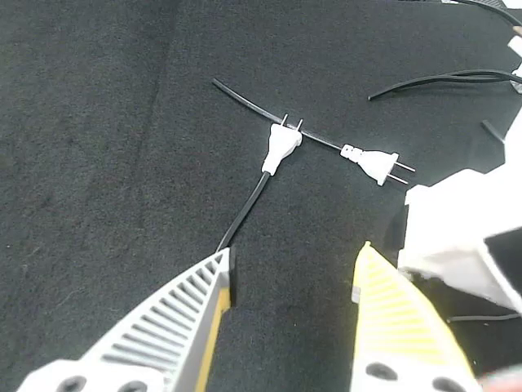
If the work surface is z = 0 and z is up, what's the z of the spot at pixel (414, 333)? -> 13.0 centimeters
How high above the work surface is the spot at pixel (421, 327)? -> 13.0 centimeters
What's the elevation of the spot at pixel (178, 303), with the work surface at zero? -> 12.0 centimeters
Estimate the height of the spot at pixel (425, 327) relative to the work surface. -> 13.0 centimeters
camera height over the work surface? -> 21.8 centimeters
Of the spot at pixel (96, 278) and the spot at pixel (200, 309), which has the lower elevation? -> The spot at pixel (96, 278)
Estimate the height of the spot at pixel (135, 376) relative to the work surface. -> 13.7 centimeters
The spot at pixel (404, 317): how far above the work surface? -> 12.6 centimeters
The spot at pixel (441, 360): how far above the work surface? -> 13.7 centimeters
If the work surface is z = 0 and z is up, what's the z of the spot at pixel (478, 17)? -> 0.0 centimeters
